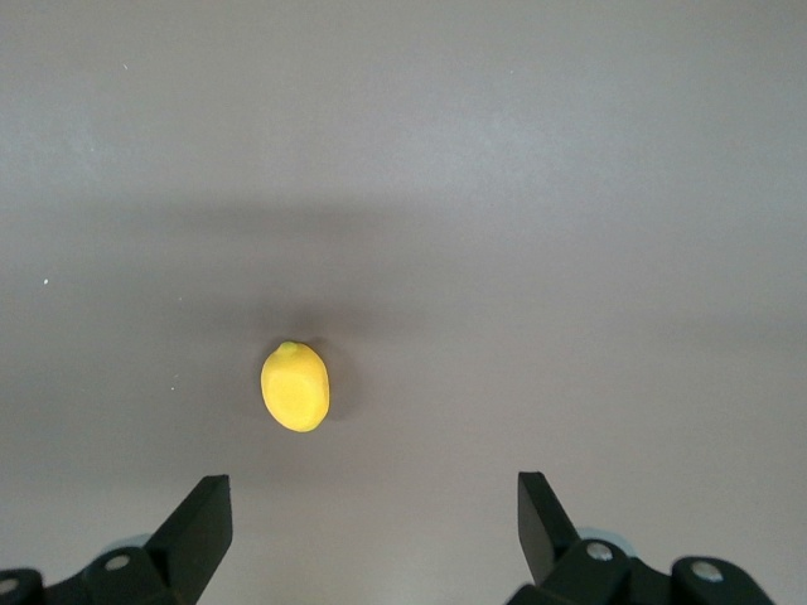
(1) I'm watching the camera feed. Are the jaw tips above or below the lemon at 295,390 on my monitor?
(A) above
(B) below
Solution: B
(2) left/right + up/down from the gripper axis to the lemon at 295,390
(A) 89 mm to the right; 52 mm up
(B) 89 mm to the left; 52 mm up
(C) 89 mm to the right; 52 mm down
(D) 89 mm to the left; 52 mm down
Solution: D
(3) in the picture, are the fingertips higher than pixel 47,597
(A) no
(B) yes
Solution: B
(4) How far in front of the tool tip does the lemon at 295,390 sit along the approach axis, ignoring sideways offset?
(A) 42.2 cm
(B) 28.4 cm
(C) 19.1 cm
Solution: B
